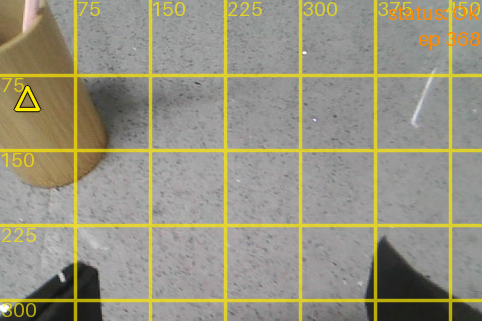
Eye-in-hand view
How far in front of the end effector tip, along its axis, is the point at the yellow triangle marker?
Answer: 161 millimeters.
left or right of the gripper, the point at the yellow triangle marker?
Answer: Left.
